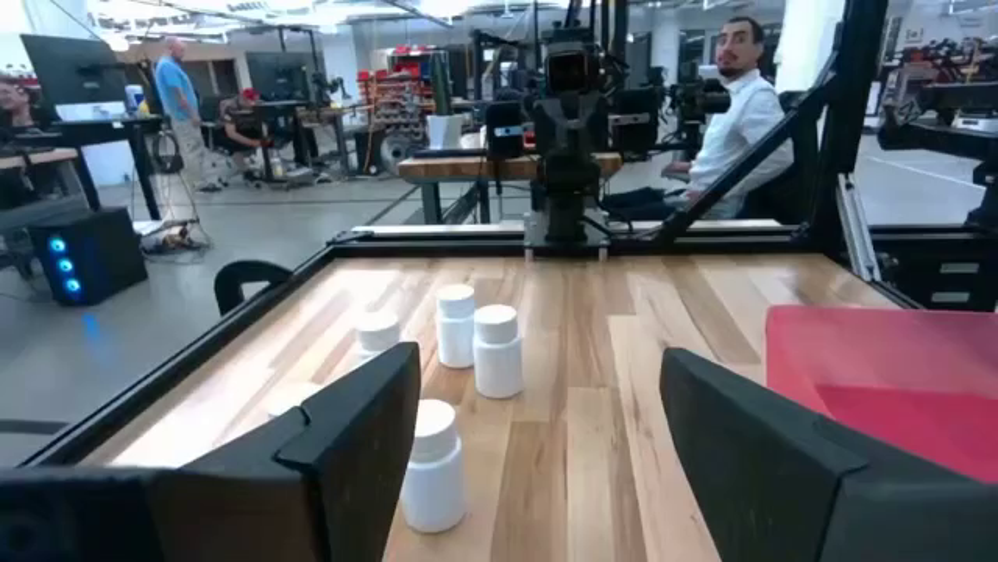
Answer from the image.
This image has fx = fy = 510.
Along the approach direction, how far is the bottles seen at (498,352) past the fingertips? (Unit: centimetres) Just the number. 27.3
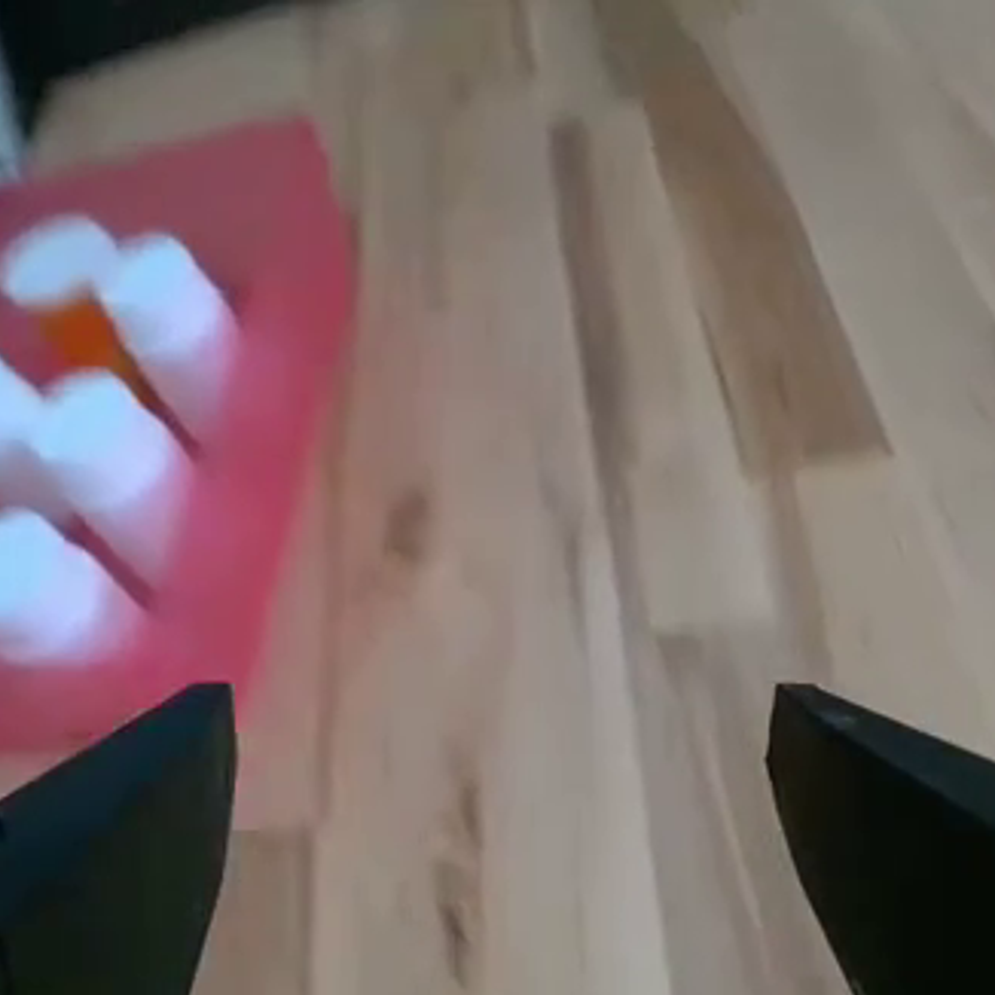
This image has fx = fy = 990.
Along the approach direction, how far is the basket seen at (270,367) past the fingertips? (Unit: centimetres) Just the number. 25.6
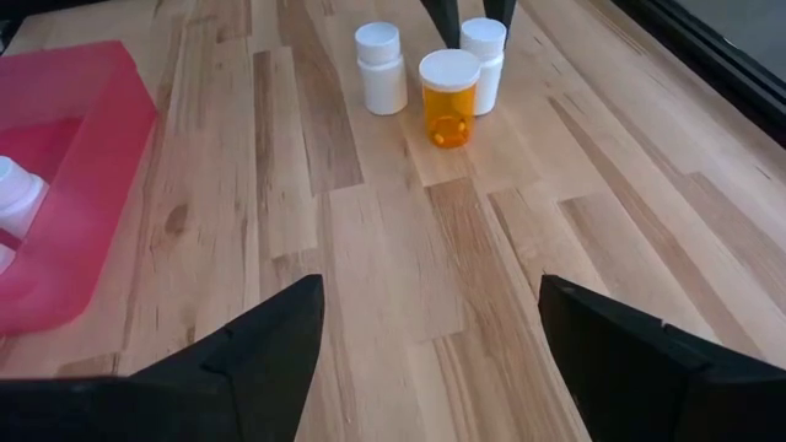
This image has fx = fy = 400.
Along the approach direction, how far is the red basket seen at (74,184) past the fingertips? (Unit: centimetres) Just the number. 16.6
